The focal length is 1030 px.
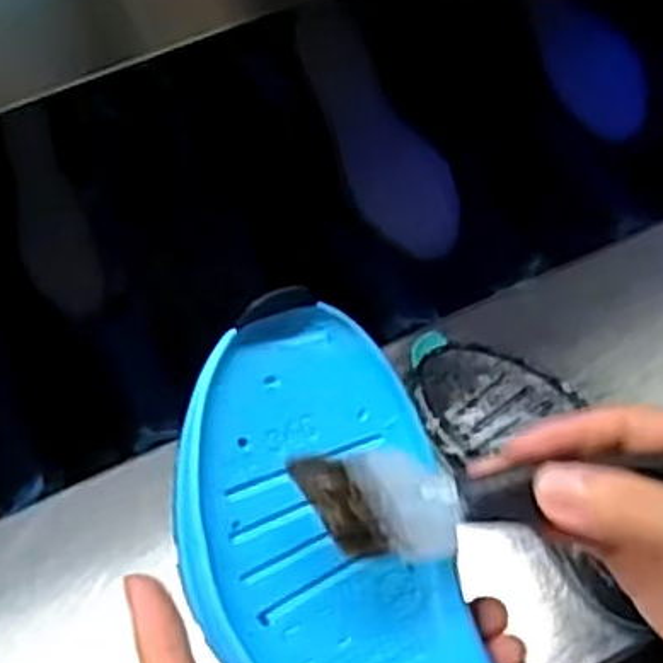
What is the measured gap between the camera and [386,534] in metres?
0.32

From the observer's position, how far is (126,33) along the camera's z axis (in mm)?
832

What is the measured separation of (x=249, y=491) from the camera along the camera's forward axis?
0.34 metres

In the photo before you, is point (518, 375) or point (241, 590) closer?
point (241, 590)

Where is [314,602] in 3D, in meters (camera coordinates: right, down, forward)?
(-0.005, 0.089, 0.341)

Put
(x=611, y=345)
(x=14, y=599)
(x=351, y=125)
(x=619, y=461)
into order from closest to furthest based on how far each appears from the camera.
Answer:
(x=619, y=461), (x=14, y=599), (x=611, y=345), (x=351, y=125)

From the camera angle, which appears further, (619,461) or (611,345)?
(611,345)

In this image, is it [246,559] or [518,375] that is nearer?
[246,559]

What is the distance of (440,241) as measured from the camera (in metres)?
0.79

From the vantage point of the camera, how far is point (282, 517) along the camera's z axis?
1.132 feet

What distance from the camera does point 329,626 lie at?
1.119 ft

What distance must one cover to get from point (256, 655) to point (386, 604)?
4.7 cm

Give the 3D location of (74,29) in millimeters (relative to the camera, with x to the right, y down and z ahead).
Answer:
(-208, -244, 838)

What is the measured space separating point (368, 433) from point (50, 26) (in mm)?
604

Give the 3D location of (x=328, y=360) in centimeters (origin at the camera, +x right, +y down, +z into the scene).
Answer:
(-0.1, 1.0, 35.4)

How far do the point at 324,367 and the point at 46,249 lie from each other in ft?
1.50

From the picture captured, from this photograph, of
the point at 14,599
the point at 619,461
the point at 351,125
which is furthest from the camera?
the point at 351,125

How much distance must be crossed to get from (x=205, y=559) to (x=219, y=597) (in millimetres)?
12

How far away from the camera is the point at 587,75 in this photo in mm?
856

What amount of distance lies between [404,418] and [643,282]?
0.40 metres

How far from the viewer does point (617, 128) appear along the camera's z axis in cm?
86.0

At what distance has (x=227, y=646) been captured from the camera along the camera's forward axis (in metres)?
0.33

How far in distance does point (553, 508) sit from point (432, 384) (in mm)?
341
